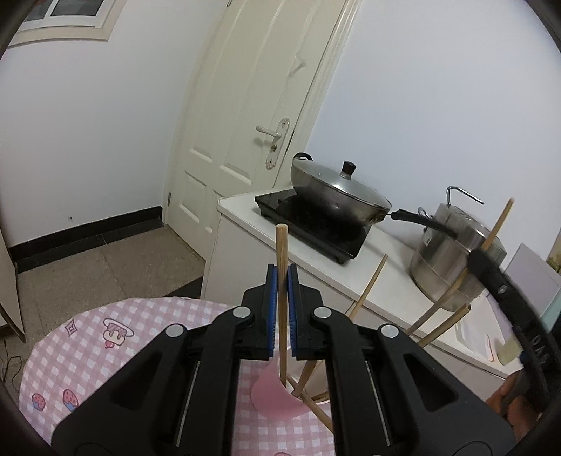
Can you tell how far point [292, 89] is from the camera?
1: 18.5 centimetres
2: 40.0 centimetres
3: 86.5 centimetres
3
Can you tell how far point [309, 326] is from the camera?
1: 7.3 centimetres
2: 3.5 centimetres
1
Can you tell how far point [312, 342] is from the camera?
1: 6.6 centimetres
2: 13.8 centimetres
1
